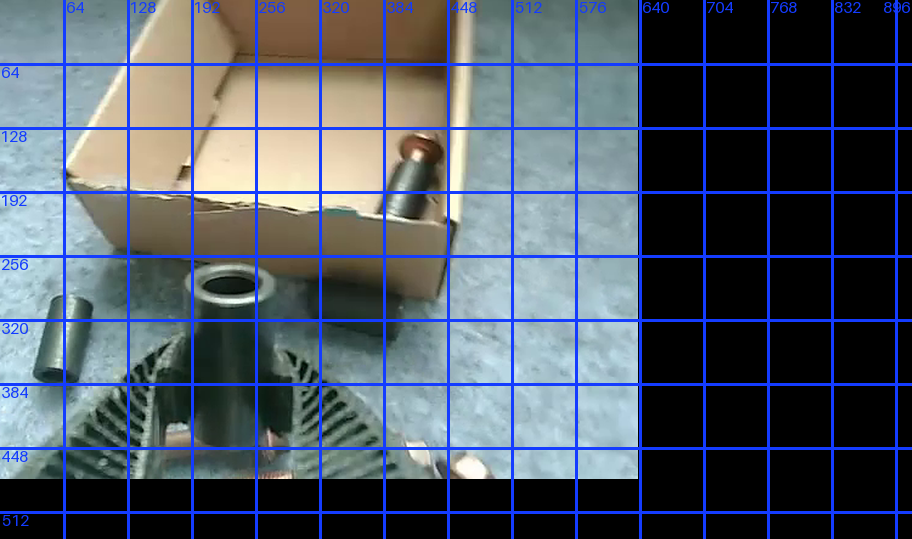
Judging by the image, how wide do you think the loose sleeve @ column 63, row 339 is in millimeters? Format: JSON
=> {"result_mm": 18}
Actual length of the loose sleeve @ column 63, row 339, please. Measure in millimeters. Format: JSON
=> {"result_mm": 36}
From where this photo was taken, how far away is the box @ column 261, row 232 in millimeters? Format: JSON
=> {"result_mm": 217}
